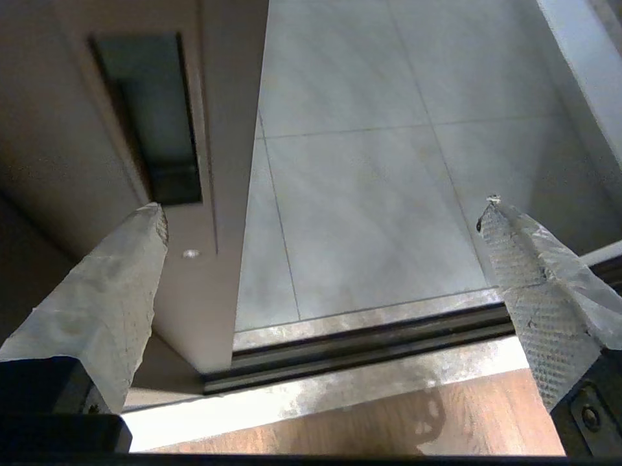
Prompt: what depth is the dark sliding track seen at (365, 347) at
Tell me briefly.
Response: 1.18 m from the camera.

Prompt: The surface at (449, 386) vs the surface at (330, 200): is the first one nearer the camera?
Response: Yes.

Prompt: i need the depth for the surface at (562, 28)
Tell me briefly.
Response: 1.62 m or so.

